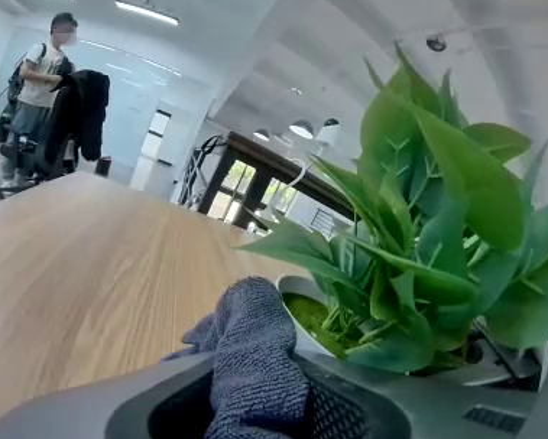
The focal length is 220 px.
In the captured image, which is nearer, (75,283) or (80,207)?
(75,283)

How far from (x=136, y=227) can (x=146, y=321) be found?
0.225 metres

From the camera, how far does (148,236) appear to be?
1.065ft

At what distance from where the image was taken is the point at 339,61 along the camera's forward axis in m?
3.383

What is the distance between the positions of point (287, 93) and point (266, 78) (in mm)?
570

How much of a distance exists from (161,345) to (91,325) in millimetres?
60

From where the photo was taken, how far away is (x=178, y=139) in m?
5.431

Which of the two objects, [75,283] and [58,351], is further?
[75,283]

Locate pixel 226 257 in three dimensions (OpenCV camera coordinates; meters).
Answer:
(-0.091, 0.072, 0.403)

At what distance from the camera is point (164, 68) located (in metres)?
3.795

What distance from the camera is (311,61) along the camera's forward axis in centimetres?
363.3

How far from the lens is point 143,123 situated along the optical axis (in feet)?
12.787

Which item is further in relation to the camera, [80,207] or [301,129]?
[301,129]

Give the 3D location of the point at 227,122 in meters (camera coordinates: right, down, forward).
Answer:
(-1.238, -2.743, 5.823)

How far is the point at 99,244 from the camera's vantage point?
230 mm

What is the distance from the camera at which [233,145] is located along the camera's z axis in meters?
0.709

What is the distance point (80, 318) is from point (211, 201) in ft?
2.077
